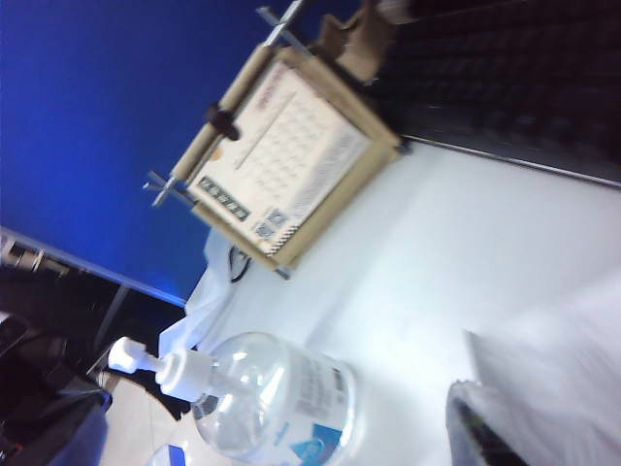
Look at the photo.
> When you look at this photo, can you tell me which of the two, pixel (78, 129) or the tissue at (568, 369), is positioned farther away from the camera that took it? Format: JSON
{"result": "pixel (78, 129)"}
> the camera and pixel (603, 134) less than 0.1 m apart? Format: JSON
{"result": false}
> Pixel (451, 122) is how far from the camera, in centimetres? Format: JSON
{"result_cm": 32}
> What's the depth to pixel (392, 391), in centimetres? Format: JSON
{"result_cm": 30}
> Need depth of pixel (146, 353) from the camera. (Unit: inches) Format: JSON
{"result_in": 11}
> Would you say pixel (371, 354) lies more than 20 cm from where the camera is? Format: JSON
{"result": true}
